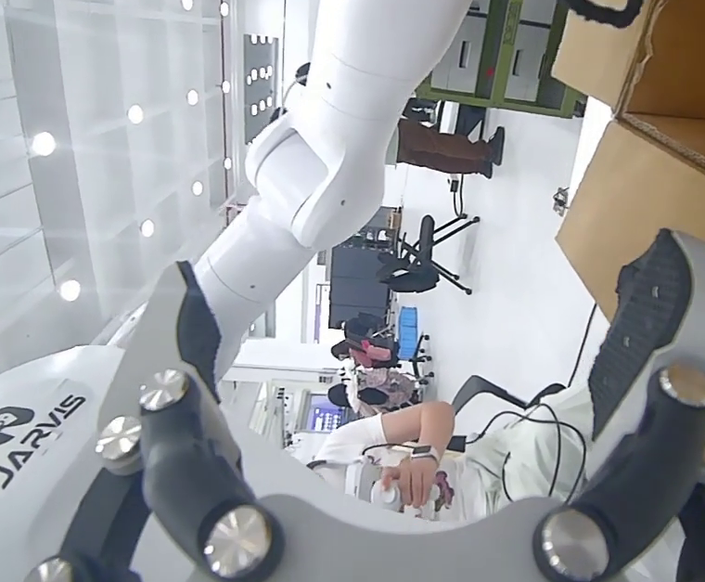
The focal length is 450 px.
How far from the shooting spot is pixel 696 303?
0.07 metres

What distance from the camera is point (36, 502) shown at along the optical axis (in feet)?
0.90

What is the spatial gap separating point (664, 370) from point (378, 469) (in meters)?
1.14

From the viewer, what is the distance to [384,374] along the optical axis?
437.9 centimetres

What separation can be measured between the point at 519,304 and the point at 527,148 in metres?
0.92

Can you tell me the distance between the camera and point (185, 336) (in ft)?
0.34

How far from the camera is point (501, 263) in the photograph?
270.5 centimetres

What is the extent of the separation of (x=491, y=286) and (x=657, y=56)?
2.63 metres

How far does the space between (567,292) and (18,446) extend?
6.270 feet

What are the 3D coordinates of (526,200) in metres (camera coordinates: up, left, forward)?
(0.502, -0.960, 2.359)

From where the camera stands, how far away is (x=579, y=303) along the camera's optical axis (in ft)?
5.70

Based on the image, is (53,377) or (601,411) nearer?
(601,411)

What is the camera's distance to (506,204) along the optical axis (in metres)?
2.68

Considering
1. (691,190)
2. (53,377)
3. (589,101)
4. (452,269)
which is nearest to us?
(691,190)

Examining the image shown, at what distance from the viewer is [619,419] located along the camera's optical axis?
2.88 inches

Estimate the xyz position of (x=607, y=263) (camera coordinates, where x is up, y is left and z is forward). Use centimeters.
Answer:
(1.9, -19.1, 31.1)

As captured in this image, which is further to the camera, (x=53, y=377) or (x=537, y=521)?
(x=53, y=377)

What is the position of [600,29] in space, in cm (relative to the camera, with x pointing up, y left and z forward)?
(23.1, -21.5, 33.5)

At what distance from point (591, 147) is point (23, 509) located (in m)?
0.75

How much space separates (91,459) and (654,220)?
0.39m

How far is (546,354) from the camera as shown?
2.01 m

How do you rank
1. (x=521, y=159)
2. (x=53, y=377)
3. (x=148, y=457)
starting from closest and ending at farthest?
(x=148, y=457)
(x=53, y=377)
(x=521, y=159)

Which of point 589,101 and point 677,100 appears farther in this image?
point 589,101
